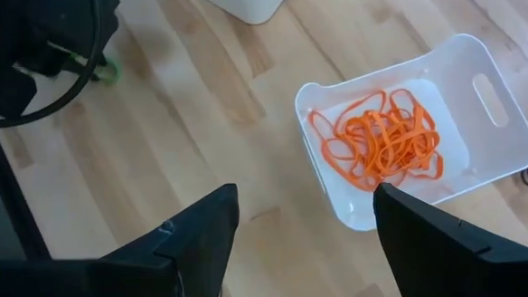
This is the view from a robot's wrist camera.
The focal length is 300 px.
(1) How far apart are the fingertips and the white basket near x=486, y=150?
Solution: 286 mm.
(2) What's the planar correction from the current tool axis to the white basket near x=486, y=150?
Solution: 204 mm right; 54 mm down.
